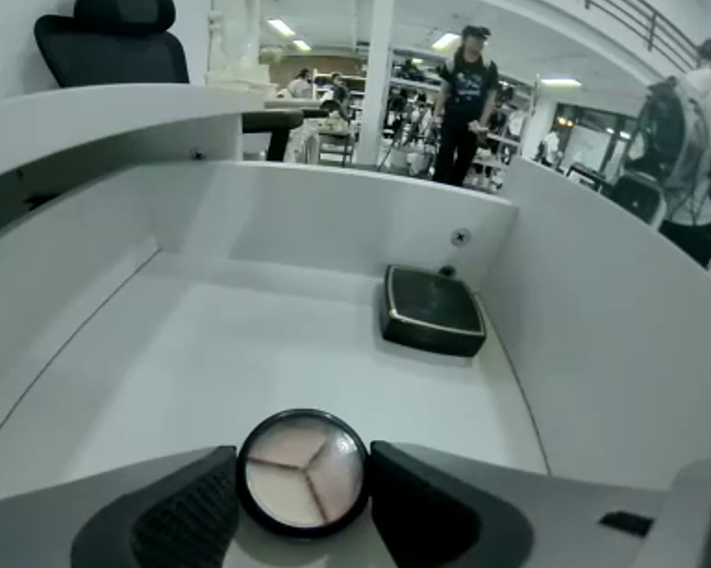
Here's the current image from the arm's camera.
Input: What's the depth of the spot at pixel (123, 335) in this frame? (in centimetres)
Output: 13.1
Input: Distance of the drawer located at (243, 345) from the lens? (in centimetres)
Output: 14.8
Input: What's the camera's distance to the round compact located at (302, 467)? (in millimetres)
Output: 80
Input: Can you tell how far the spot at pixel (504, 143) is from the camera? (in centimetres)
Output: 379.0
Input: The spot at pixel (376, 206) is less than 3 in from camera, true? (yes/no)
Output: no
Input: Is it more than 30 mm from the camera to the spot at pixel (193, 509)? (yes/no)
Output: yes
